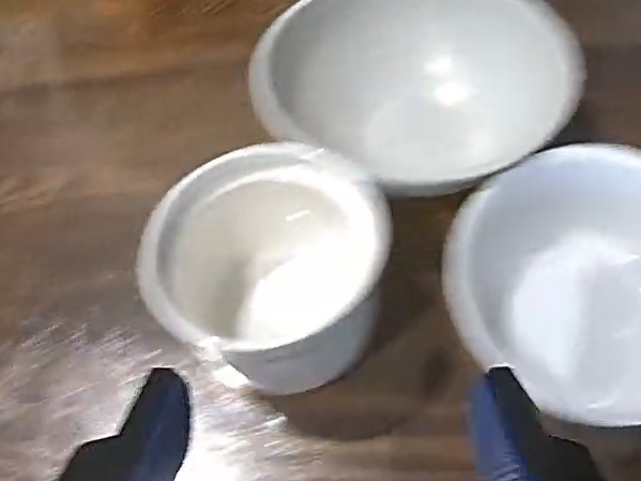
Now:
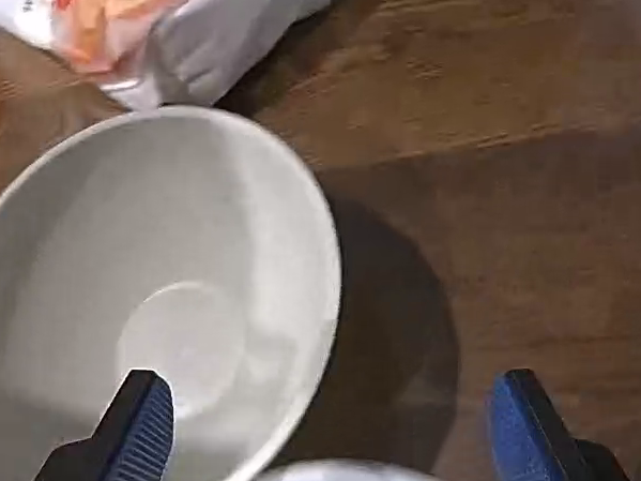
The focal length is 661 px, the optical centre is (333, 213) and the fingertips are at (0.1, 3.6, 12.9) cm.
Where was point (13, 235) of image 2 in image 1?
[303, 33]
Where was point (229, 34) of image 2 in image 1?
out of view
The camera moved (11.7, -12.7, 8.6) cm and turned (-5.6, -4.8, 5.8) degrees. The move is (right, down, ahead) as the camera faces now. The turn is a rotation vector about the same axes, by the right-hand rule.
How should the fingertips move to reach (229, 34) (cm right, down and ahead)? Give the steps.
In image 1: out of view, so can't triangulate
Depth ≈ 26.7 cm
Right of the camera ≈ -4.3 cm
Down from the camera ≈ -7.4 cm
Offset = (right, down, depth) - fingertips = (-4.3, -7.4, 26.7) - (0.1, 3.6, 12.9) = (-4.4, -11.0, 13.8) cm
Would the fingertips close on that exact spot? no
